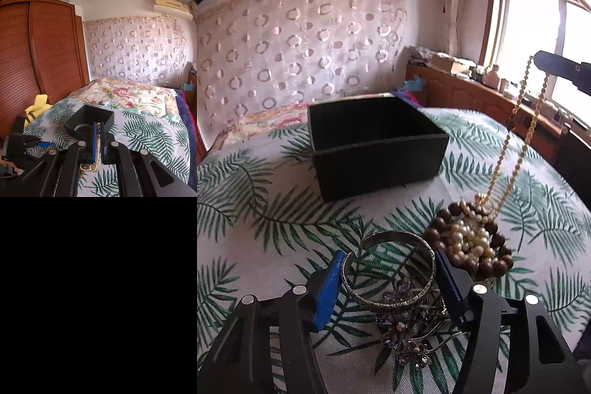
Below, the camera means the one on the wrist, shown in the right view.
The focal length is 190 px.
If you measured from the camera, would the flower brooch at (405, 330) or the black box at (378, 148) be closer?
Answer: flower brooch
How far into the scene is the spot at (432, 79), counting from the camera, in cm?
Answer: 162.0
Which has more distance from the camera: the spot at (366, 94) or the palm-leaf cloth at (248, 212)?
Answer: spot at (366, 94)
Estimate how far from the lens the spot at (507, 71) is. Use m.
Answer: 1.198
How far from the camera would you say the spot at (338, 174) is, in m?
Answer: 0.149
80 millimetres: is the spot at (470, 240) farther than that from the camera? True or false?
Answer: true
